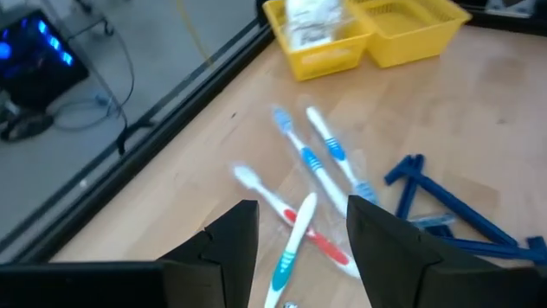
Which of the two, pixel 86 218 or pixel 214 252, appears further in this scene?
pixel 86 218

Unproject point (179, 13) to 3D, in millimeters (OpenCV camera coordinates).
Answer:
(-831, -1245, 2477)

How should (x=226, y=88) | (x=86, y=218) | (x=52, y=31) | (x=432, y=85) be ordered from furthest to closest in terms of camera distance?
(x=52, y=31)
(x=226, y=88)
(x=432, y=85)
(x=86, y=218)

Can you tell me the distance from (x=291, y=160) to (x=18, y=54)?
7.291 ft

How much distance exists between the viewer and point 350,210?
10.2cm

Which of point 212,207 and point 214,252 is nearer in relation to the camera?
point 214,252

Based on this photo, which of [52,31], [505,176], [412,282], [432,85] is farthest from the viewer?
[52,31]

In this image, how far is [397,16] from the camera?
446 millimetres

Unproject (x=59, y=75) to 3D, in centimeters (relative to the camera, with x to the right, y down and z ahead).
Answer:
(-147.7, -54.1, 192.7)

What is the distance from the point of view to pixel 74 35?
230.3 centimetres

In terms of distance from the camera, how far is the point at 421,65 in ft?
1.246

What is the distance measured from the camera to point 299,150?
1.015ft

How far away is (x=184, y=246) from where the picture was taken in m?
0.066

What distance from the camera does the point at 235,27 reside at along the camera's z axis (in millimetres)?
2186

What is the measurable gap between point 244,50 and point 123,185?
26.0cm

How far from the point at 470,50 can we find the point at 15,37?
7.597ft

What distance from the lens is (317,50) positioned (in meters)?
0.349

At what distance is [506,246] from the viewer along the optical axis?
0.217 meters

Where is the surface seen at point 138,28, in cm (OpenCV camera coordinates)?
(-117.1, -109.0, 242.1)

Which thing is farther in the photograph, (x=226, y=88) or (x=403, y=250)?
(x=226, y=88)

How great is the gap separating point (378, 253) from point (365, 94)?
31.3cm

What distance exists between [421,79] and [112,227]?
40.8cm

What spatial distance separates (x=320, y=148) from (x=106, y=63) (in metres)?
2.345
